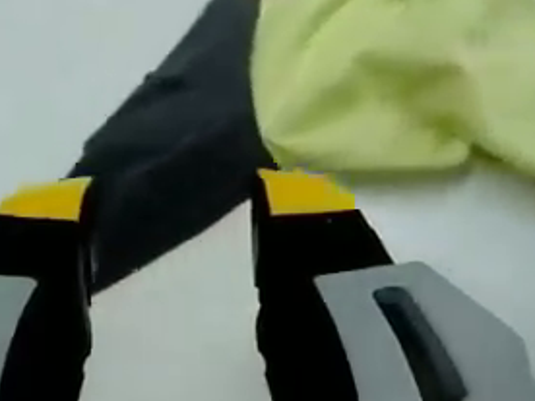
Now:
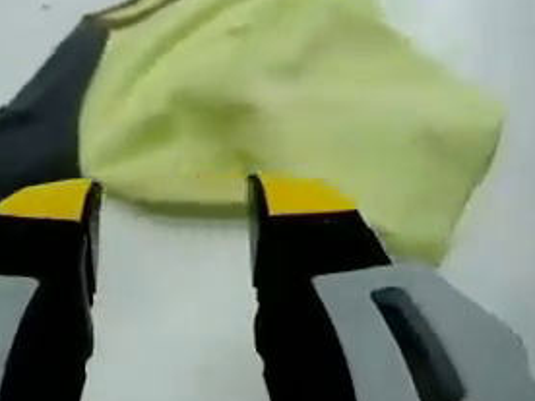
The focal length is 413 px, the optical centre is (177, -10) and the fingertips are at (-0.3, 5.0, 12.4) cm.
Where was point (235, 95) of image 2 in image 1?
[435, 57]
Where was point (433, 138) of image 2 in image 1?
out of view
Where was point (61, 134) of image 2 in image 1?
[228, 101]
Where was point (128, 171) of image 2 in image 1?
[318, 138]
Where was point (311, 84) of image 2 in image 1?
[497, 48]
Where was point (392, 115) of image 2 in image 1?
out of view
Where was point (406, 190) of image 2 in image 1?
out of view
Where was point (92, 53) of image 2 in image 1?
[246, 16]
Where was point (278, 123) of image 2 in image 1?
[477, 85]
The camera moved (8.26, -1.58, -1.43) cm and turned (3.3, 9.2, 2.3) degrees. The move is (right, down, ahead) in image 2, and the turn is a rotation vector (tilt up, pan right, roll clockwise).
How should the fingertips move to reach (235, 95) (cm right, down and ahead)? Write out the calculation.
Same point in image 1: (435, 57)
Lens distortion: too large to triangulate
Depth ~ 23.1 cm
Right of the camera ~ 3.3 cm
Down from the camera ~ 6.1 cm
Offset = (right, down, depth) - fingertips = (3.3, 6.1, 23.1) - (-0.3, 5.0, 12.4) = (3.6, 1.1, 10.7) cm
Between the fingers? no
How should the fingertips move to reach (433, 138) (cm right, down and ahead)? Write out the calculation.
Same point in image 1: out of view, so can't triangulate
Depth ~ 17.7 cm
Right of the camera ~ 13.5 cm
Down from the camera ~ 7.8 cm
Offset = (right, down, depth) - fingertips = (13.5, 7.8, 17.7) - (-0.3, 5.0, 12.4) = (13.8, 2.8, 5.3) cm
Between the fingers? no
